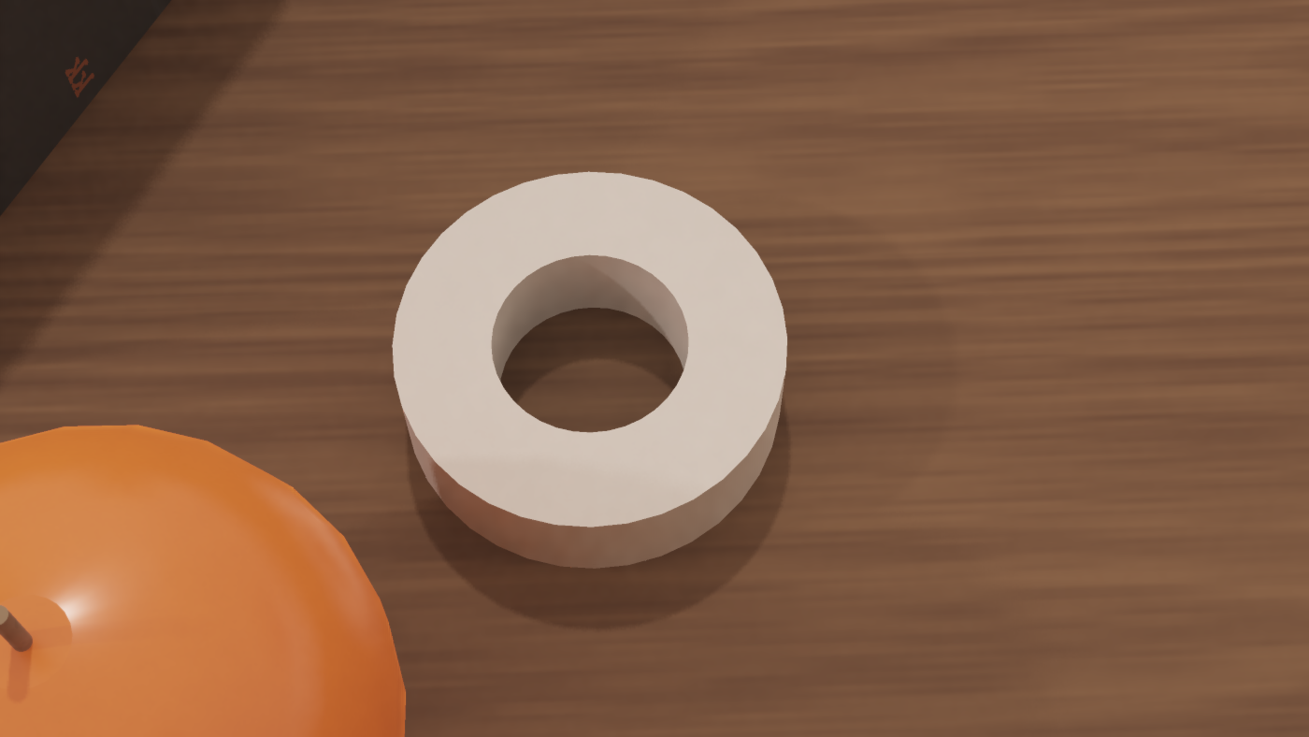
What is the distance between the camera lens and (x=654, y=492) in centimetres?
31.3

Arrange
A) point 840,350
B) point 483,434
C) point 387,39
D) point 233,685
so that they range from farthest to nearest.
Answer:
point 387,39, point 840,350, point 483,434, point 233,685

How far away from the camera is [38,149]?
35.7cm

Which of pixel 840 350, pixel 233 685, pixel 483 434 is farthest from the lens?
pixel 840 350

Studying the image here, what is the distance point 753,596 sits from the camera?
1.069 ft

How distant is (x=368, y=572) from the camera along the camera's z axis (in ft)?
1.074

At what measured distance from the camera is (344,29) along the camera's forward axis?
0.373 m

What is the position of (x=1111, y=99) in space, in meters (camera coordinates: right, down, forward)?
(0.084, -0.049, 0.367)

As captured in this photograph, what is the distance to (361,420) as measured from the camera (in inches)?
13.35

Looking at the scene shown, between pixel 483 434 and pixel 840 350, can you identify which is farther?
pixel 840 350

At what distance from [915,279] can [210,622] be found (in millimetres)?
151

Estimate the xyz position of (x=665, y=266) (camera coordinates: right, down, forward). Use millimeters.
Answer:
(2, -17, 330)

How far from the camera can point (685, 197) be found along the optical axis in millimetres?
336

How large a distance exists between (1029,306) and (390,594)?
120 millimetres

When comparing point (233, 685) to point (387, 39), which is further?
point (387, 39)

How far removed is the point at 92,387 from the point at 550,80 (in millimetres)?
99

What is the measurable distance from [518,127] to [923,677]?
0.123 meters

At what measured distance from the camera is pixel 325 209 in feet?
1.170

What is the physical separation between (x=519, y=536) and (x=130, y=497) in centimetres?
7.9

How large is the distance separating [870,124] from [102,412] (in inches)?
5.70

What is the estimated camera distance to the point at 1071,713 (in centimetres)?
31.8

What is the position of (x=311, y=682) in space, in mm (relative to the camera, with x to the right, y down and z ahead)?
(-43, 40, 254)
